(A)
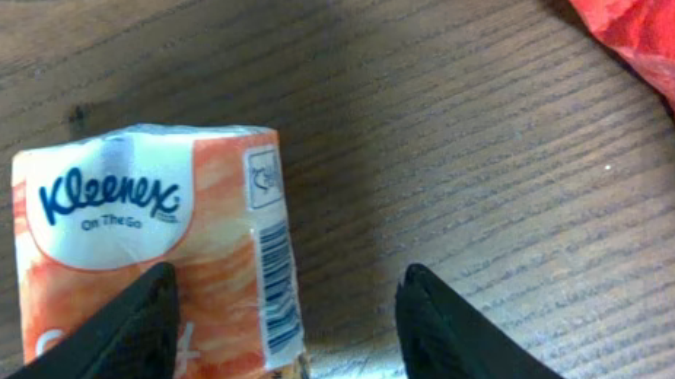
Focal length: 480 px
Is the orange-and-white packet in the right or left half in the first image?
Left.

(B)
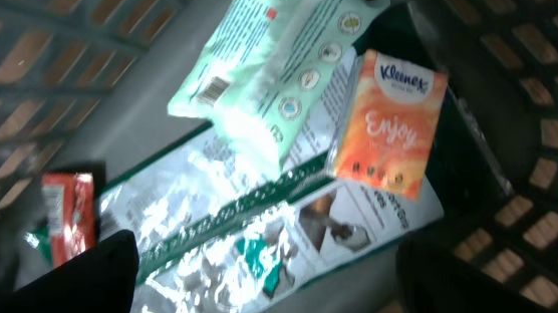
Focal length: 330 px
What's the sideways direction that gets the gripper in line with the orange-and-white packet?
Right.

